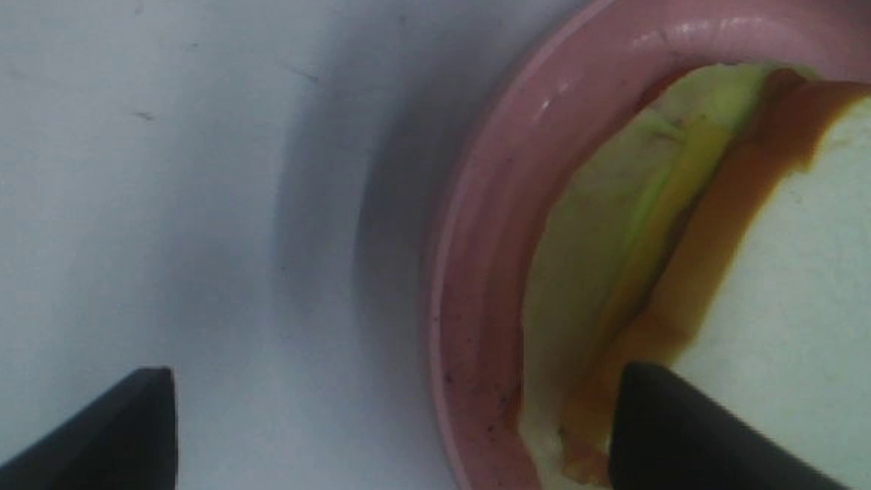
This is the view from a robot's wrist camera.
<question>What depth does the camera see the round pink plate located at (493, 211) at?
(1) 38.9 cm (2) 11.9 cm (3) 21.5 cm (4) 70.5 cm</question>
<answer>(3)</answer>
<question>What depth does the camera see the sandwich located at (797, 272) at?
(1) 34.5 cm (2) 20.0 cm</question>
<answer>(2)</answer>
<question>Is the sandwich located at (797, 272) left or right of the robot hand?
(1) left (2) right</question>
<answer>(2)</answer>
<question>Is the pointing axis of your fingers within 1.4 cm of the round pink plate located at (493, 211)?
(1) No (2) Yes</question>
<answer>(1)</answer>
